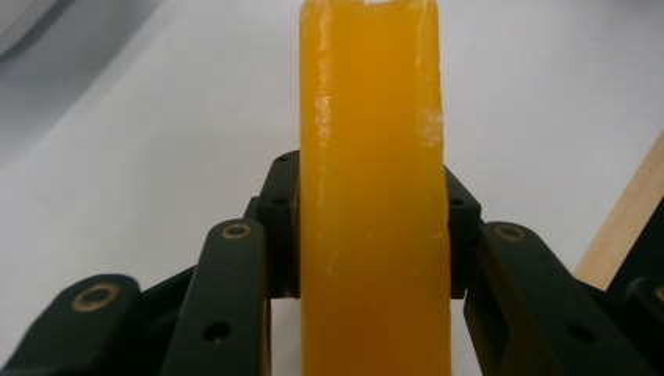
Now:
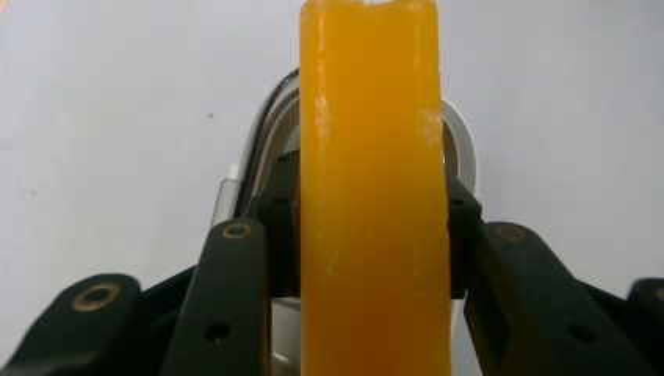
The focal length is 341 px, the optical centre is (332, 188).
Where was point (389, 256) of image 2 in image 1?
moved
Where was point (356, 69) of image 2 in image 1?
moved
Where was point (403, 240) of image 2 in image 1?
moved
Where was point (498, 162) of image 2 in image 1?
out of view
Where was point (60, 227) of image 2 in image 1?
out of view
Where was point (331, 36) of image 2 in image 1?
moved
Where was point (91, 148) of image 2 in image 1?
out of view
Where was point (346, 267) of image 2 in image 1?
moved
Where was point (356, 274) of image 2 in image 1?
moved
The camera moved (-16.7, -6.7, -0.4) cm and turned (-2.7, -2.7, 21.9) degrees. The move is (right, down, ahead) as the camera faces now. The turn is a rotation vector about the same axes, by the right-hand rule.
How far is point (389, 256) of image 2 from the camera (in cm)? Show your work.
In image 1: it moved, so can't triangulate
Estimated depth: about 6.6 cm
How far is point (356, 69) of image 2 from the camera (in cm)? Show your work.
In image 1: it moved, so can't triangulate
Estimated depth: about 6.5 cm
